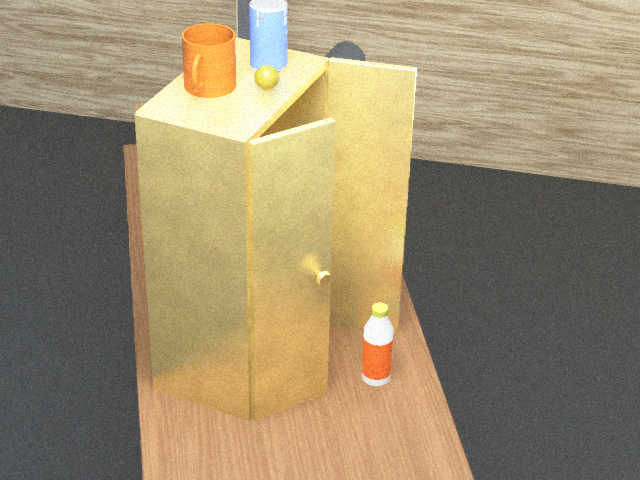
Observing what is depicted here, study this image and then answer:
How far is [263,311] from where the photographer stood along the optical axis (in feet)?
7.528

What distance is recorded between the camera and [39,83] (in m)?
5.267

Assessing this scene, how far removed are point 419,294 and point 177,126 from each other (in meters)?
2.319

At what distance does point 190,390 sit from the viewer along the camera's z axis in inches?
96.77

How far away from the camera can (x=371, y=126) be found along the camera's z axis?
7.867 ft

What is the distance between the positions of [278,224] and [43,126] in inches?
126.86

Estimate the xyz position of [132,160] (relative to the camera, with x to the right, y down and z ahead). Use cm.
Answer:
(-45.9, -19.5, 319.7)

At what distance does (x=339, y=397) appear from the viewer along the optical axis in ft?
8.180

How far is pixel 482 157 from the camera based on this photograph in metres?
5.017

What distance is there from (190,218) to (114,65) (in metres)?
3.043

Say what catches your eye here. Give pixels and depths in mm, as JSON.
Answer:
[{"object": "can", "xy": [268, 33], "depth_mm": 2248}, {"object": "bottle", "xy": [377, 347], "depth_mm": 2469}]

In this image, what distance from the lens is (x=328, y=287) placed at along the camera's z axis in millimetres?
2352

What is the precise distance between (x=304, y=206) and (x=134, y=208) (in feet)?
2.941

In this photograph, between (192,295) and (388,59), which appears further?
(388,59)

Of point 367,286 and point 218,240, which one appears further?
point 367,286

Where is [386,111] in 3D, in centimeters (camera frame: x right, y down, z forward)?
(12.1, -23.4, 237.4)

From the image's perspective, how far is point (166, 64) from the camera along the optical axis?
509.0cm

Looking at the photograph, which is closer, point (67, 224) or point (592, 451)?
point (592, 451)
